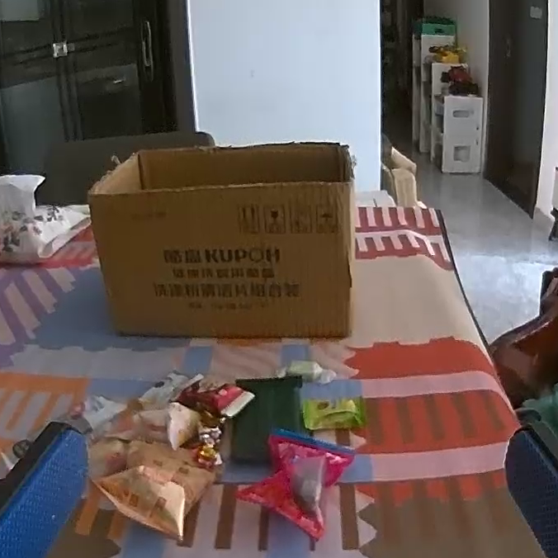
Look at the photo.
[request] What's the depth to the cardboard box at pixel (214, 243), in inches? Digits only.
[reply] 17
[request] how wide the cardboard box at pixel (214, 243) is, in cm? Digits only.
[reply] 23
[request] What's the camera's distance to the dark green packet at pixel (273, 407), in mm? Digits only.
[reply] 370
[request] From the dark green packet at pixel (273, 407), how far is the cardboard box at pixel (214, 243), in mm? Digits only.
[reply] 148
